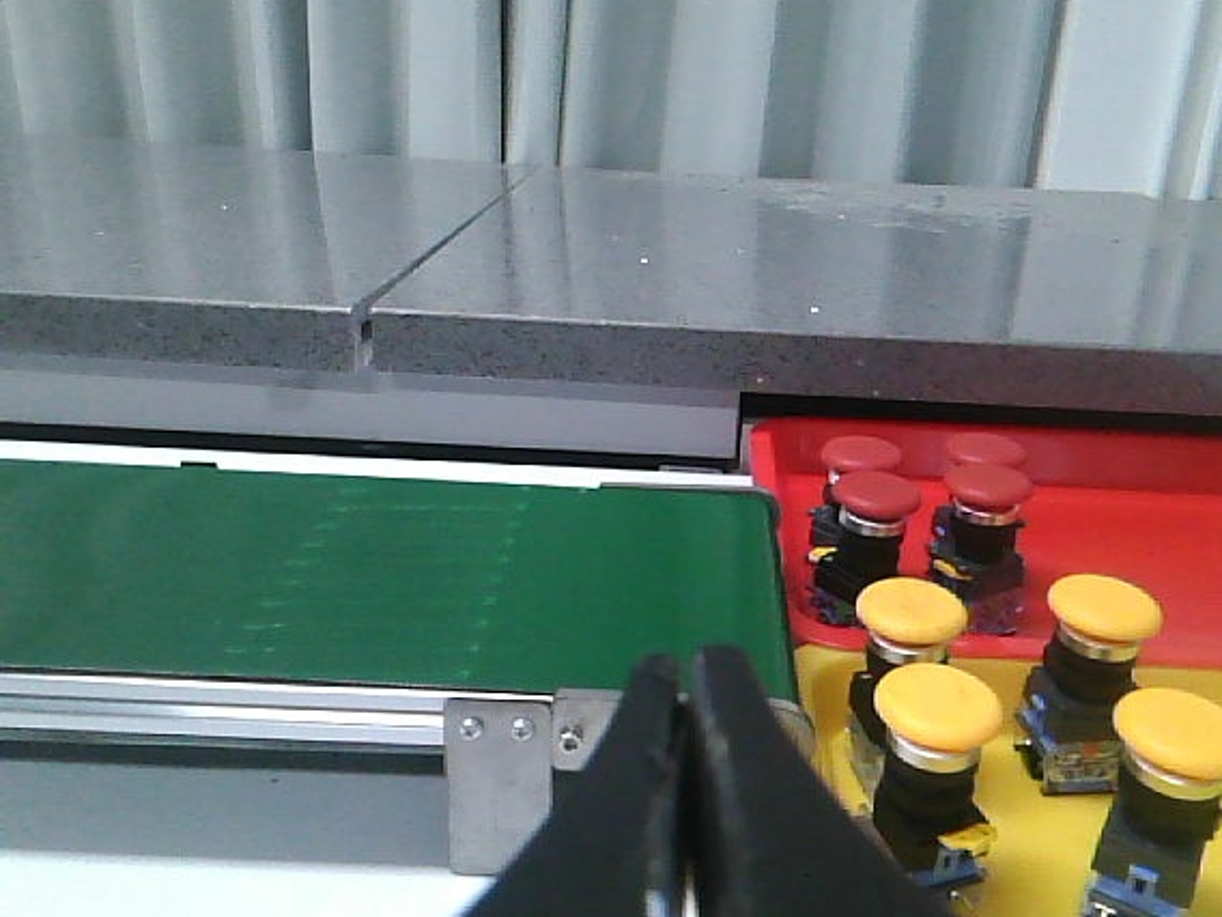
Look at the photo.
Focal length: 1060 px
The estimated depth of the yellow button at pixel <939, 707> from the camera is 0.32 metres.
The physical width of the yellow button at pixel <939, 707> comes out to 0.04 metres.
